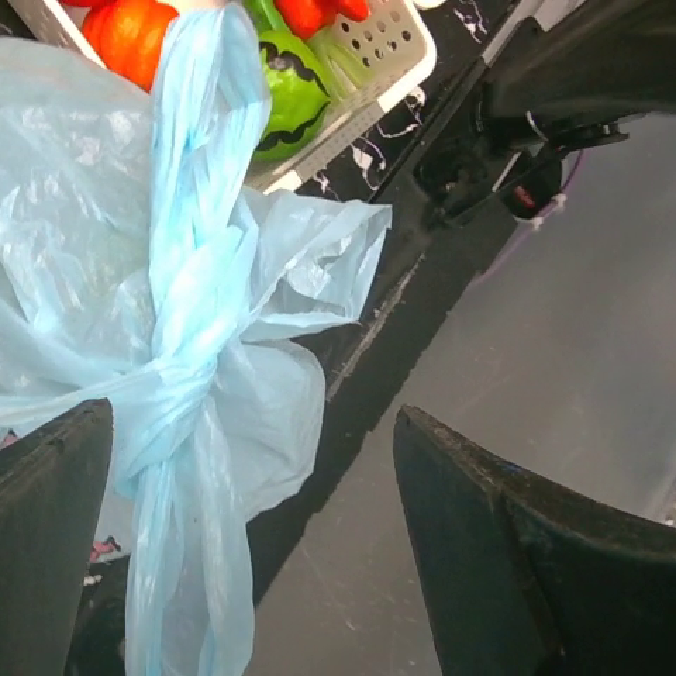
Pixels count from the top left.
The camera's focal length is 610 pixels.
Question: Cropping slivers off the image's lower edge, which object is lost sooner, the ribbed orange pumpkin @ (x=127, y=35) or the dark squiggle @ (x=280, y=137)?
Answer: the dark squiggle

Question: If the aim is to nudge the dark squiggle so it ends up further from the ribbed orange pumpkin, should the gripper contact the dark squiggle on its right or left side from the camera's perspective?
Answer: left

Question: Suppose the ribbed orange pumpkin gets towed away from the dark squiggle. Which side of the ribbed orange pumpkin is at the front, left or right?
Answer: left

